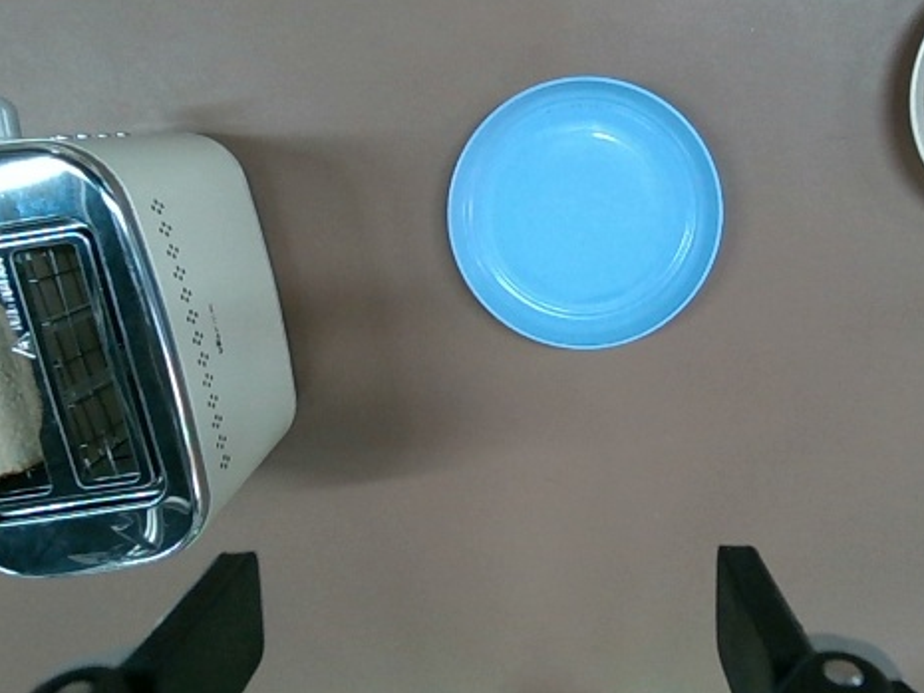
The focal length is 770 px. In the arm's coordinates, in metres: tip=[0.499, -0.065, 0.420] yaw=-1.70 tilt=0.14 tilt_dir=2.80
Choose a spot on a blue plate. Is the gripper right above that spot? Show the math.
Blue plate: pixel (587, 193)
Going straight down, the gripper lands at: (545, 231)
Gap right in the picture ≈ 0.032 m
Gap up in the picture ≈ 0.028 m
Picture right, in the arm's axes = (cos(yaw), sin(yaw)) = (cos(-1.70), sin(-1.70)) = (-0.129, -0.992)
Picture up, in the arm's axes = (-sin(yaw), cos(yaw)) = (0.992, -0.129)
Move = gap right × picture right + gap up × picture up = 0.032 × (-0.129, -0.992) + 0.028 × (0.992, -0.129) = (0.024, -0.035) m
Target = tip + move = (0.499, -0.065) + (0.024, -0.035) = (0.523, -0.100) m
Length of the move = √(0.024² + (-0.035)²) = 0.042 m
Lined up (within 0.02 m)? 0.042 ≥ 0.02, so no
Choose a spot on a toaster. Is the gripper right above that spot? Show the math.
Toaster: pixel (120, 249)
Going straight down, the gripper lands at: (545, 231)
Gap right in the picture ≈ -0.221 m
Gap up in the picture ≈ 0.024 m, after correcting for the viewing angle (in raw pixels, the point is below the landing spot)
Picture right, in the arm's axes = (cos(yaw), sin(yaw)) = (cos(-1.70), sin(-1.70)) = (-0.129, -0.992)
Picture up, in the arm's axes = (-sin(yaw), cos(yaw)) = (0.992, -0.129)
Move = gap right × picture right + gap up × picture up = -0.221 × (-0.129, -0.992) + 0.024 × (0.992, -0.129) = (0.052, 0.216) m
Target = tip + move = (0.499, -0.065) + (0.052, 0.216) = (0.551, 0.151) m
Length of the move = √(0.052² + 0.216²) = 0.222 m
Lined up (within 0.02 m)? 0.222 ≥ 0.02, so no
